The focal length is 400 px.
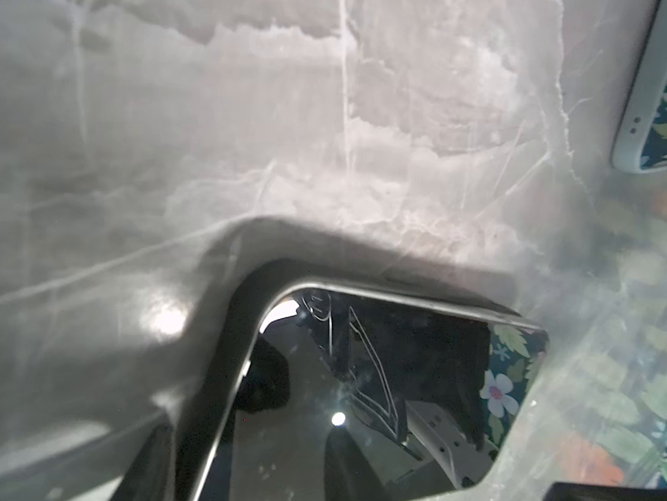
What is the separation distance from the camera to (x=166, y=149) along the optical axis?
0.07m

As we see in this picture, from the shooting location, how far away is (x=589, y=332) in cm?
29.4

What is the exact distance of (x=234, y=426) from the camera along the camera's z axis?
95mm

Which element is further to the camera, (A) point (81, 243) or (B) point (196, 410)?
(B) point (196, 410)

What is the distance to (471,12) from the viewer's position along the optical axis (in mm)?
120

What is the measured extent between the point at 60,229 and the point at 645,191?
31.3 cm

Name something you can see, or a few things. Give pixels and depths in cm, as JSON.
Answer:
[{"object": "phone", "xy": [386, 384], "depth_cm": 12.7}]

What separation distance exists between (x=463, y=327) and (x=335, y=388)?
55mm

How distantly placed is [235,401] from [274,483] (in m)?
0.03

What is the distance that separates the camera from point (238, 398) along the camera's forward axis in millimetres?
94

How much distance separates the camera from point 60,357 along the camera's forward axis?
71mm

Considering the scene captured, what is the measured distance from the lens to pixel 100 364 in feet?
0.25

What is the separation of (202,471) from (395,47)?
108 mm

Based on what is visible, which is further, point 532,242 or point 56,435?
point 532,242

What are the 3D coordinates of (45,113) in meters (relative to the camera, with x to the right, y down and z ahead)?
(-0.047, -0.021, 0.056)

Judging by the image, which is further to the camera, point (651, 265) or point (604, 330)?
point (651, 265)

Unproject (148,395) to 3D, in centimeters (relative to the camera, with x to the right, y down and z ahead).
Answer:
(-4.3, 3.1, 8.7)

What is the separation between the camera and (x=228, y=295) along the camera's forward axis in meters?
0.09
